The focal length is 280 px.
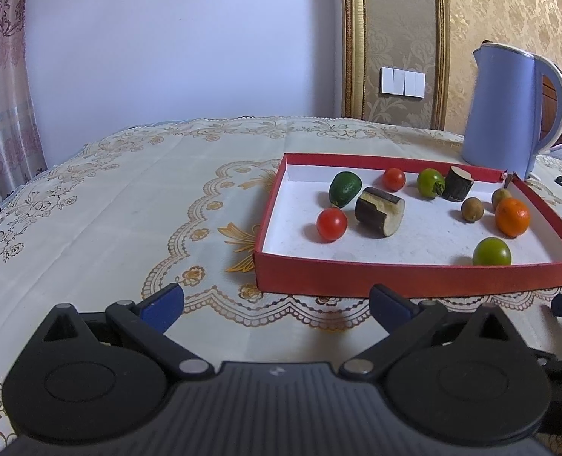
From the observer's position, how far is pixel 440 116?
86.4 cm

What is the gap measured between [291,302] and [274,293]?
0.014m

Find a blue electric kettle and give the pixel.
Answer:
(511, 111)

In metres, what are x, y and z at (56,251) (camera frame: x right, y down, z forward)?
(-0.232, 0.027, 0.222)

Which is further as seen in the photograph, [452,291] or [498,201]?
[498,201]

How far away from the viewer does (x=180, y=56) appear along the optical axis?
77.9 centimetres

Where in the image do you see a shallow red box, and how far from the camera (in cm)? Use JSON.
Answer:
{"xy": [416, 278], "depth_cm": 16.6}

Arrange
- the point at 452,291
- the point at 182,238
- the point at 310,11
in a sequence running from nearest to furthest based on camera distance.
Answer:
the point at 452,291 < the point at 182,238 < the point at 310,11

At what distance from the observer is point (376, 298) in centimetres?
12.4

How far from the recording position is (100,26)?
0.657 m

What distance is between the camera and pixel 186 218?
274 millimetres

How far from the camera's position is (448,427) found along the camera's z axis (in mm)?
37

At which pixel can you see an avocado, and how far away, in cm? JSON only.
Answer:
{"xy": [345, 188], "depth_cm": 26.8}

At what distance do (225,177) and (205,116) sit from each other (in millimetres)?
660

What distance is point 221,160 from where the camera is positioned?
409 millimetres

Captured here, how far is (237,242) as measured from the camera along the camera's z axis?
0.236m

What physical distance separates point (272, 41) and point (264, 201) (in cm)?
76.8

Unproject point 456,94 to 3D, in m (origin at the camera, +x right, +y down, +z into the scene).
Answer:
(0.694, -0.518, 0.855)

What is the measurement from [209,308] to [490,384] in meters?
0.164

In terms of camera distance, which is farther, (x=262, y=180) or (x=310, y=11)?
(x=310, y=11)
